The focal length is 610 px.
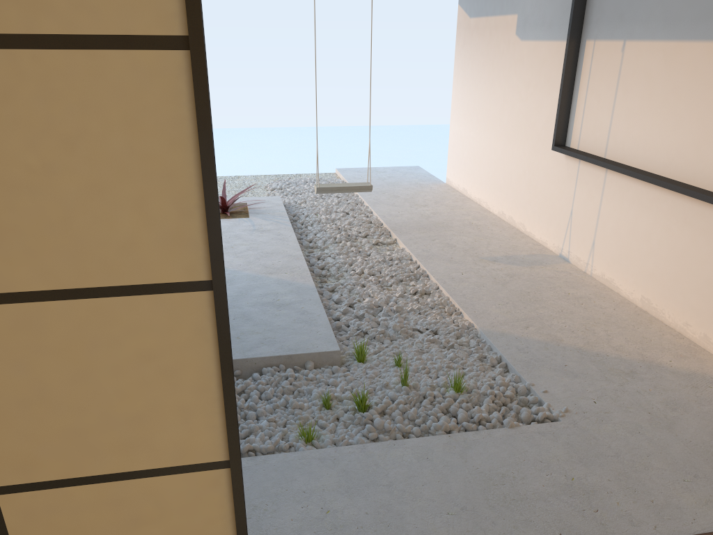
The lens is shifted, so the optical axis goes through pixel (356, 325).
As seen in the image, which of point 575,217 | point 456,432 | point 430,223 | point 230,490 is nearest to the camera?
point 230,490

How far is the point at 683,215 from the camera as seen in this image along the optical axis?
10.9 ft

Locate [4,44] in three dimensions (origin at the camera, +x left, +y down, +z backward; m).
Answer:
(0.34, -0.27, -0.59)

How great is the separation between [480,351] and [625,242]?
52.7 inches

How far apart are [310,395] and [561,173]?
2.80 meters

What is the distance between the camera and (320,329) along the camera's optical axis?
3.28 m

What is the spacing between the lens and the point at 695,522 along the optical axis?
6.79 ft

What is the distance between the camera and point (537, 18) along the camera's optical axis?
15.3 ft

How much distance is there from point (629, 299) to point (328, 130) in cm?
1326

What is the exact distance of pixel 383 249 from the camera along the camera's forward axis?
4857 millimetres

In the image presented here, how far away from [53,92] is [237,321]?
2.78 metres

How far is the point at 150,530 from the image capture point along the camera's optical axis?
0.86 metres

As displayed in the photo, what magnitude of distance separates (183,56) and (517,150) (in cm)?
493

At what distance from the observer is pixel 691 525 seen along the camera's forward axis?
206 centimetres

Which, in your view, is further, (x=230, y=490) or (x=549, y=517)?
(x=549, y=517)

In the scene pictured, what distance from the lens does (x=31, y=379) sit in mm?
729

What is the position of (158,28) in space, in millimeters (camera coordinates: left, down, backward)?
(195, -292, -605)

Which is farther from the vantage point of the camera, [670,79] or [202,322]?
[670,79]

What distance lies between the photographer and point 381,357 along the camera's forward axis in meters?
3.13

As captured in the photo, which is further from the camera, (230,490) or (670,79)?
(670,79)

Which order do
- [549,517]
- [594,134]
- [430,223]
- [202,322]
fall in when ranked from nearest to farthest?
[202,322]
[549,517]
[594,134]
[430,223]

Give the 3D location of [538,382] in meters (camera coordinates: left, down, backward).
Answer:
(-0.86, 0.27, -2.91)

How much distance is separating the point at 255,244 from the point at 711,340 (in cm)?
305
